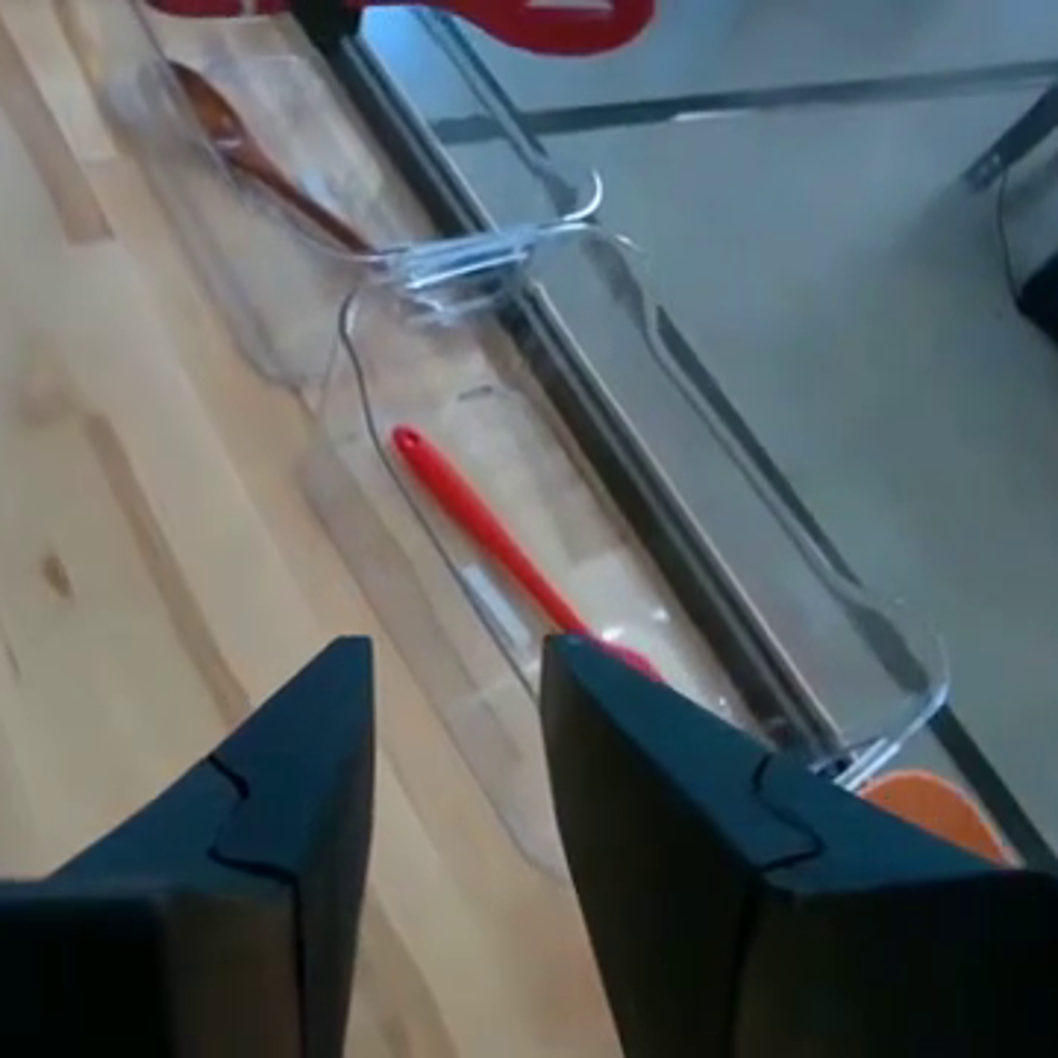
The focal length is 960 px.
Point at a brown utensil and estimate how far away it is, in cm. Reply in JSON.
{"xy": [218, 119], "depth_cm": 54.2}
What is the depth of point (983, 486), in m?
2.08
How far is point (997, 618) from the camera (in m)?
1.90
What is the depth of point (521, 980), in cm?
37.2
